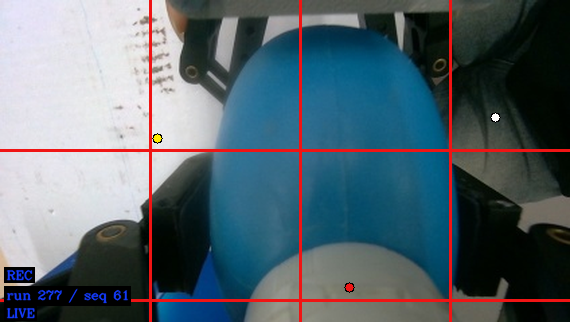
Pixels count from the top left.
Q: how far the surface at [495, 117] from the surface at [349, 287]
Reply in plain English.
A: The real-world distance between the surface at [495, 117] and the surface at [349, 287] is approximately 18.2 inches.
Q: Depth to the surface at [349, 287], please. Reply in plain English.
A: In camera coordinates, the surface at [349, 287] has a depth of 1.9 inches.
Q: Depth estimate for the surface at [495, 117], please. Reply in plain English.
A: The camera's distance to the surface at [495, 117] comes out to 15.9 inches.
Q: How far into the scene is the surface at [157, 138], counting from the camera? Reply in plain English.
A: The photo places the surface at [157, 138] at a depth of 12.4 inches.
